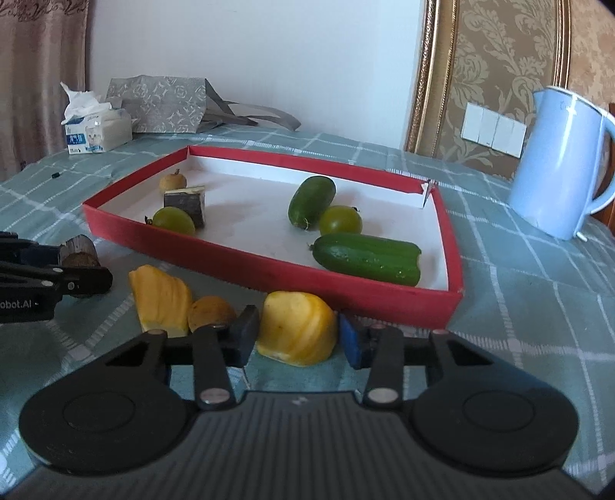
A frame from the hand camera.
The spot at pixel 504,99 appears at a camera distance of 485mm.
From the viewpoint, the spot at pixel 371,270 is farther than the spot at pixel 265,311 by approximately 46mm.
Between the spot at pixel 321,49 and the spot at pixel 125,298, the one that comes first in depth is the spot at pixel 125,298.
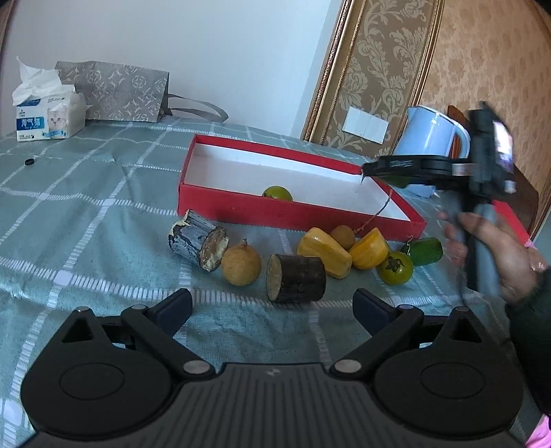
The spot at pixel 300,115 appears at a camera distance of 790mm.
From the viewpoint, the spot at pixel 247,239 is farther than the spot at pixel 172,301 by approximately 121mm.
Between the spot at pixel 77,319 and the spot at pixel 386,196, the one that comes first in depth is the spot at pixel 77,319.
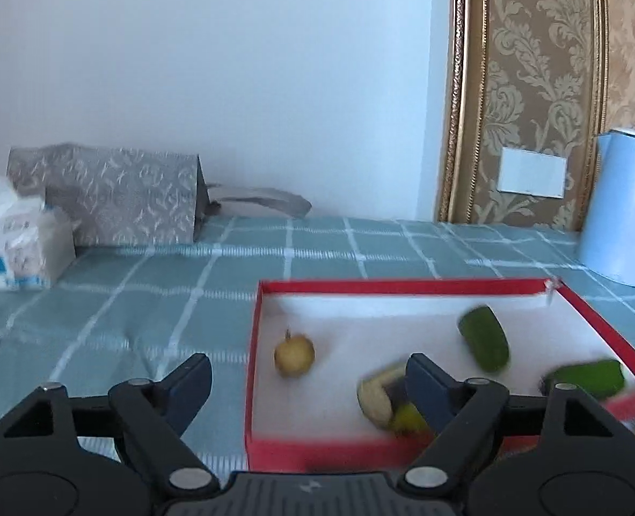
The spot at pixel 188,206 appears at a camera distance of 500mm.
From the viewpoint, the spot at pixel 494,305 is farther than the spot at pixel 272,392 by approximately 117mm.
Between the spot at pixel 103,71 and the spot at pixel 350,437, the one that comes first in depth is the spot at pixel 350,437.
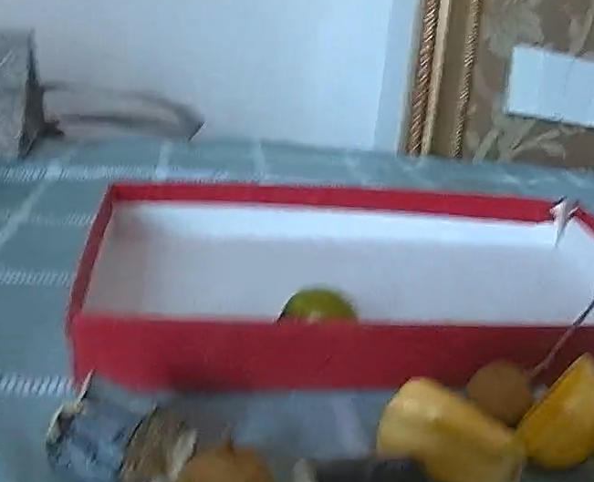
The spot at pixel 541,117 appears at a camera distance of 850mm.
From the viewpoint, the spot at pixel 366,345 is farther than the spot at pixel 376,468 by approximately 83mm.
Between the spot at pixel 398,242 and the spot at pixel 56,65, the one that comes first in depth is the spot at pixel 398,242.
